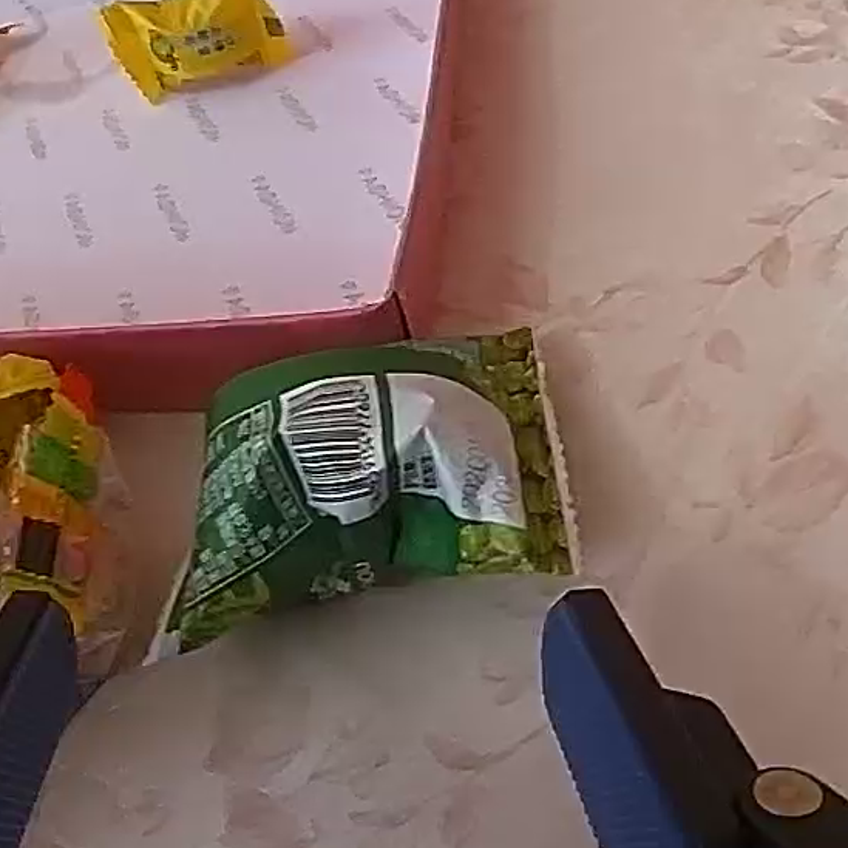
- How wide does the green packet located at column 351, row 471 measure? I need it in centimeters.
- Approximately 3.6 centimeters.
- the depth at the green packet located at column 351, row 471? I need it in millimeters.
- Estimated at 135 millimeters.
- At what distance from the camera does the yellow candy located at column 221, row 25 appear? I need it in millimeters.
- Approximately 235 millimeters.
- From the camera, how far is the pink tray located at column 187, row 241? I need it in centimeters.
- Around 22.0 centimeters.
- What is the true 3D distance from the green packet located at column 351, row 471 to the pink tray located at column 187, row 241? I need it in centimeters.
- Around 10.2 centimeters, point to point.
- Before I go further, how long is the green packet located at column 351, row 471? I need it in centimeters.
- Estimated 5.7 centimeters.
